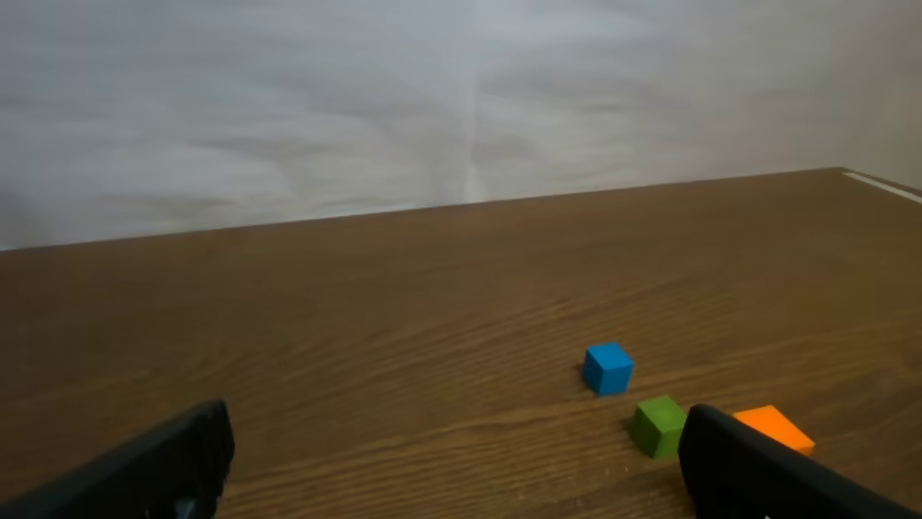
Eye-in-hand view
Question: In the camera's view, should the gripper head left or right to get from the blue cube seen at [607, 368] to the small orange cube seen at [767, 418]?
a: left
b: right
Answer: b

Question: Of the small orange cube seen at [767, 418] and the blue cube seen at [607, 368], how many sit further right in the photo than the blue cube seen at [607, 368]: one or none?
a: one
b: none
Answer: a

